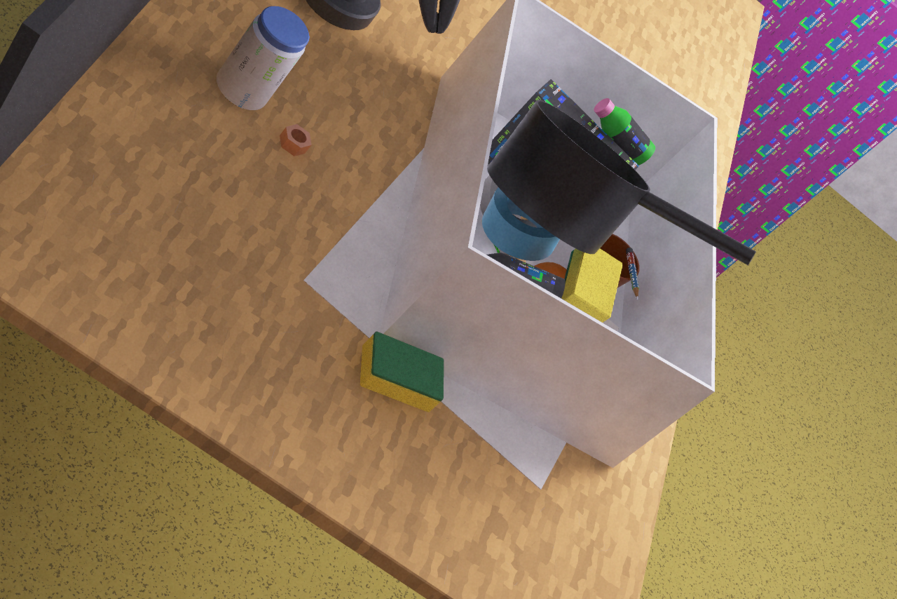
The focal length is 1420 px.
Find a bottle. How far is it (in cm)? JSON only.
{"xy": [624, 131], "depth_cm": 220.7}
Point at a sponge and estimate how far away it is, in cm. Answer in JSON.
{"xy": [592, 283], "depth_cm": 201.4}
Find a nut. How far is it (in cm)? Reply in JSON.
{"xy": [295, 139], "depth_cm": 205.3}
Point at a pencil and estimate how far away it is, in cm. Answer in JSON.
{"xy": [633, 271], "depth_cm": 218.1}
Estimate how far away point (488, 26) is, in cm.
223.3
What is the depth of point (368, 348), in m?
1.872
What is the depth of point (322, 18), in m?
2.250
